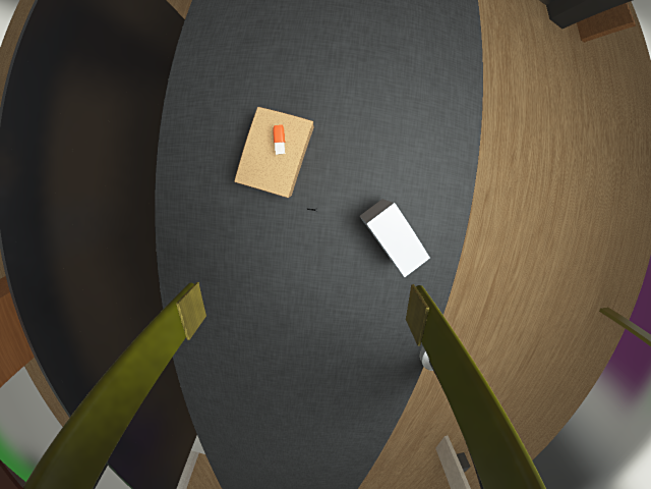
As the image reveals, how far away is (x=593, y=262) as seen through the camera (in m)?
1.320

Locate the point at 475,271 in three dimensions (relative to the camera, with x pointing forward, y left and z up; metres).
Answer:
(1.285, -0.858, -0.154)

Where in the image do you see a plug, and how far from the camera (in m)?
(279,139), 0.305 m

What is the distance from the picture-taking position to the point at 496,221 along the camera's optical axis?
121.2cm

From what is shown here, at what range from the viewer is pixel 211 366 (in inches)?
18.57

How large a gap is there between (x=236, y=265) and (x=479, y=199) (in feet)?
4.154

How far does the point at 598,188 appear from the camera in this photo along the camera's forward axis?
1158 millimetres

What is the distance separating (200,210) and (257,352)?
28.9 centimetres

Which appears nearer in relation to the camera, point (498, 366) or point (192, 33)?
point (192, 33)

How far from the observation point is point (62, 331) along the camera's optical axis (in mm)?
312

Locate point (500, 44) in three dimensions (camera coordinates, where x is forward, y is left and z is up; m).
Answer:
(0.929, -1.043, 1.188)

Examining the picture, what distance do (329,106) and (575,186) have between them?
6.373ft

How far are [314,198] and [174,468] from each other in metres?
1.279

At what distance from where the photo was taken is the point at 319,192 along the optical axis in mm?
385

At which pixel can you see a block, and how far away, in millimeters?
(395,235), 337 millimeters

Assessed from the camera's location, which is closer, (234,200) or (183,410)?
(234,200)

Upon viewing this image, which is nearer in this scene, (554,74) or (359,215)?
(359,215)

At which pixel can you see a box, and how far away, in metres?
(263, 155), 0.323 metres

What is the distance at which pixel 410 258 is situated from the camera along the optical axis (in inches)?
13.64

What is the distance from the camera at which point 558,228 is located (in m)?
1.233
